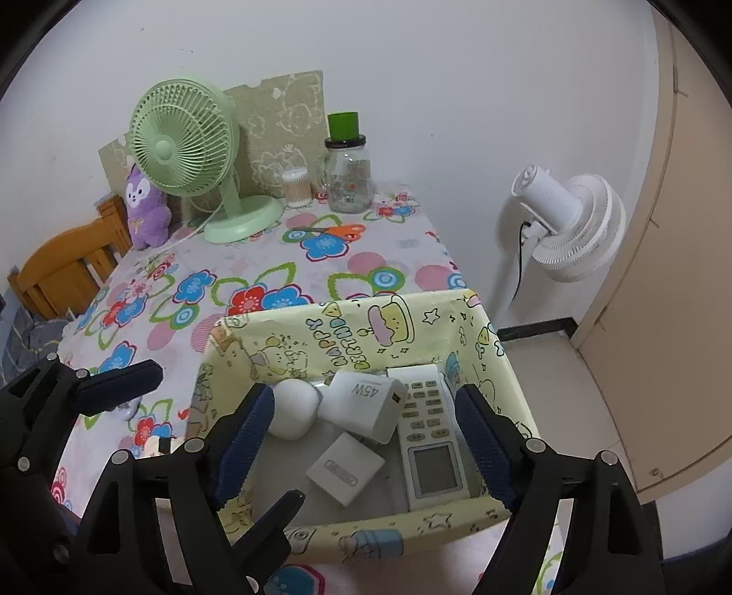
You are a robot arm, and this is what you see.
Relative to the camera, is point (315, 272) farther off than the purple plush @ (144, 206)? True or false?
false
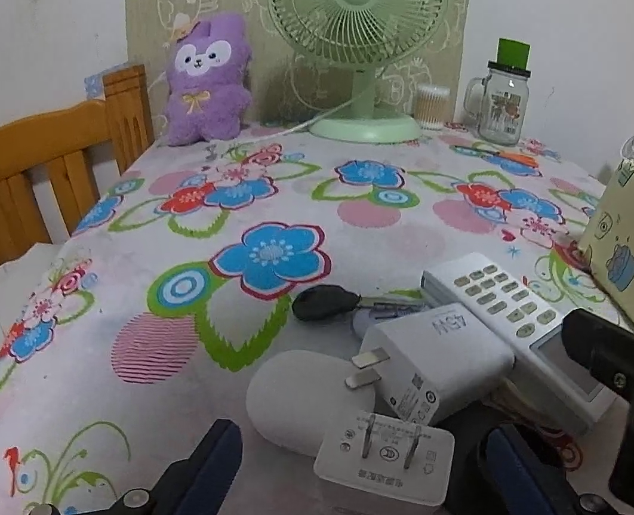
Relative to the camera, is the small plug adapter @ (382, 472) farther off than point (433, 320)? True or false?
false
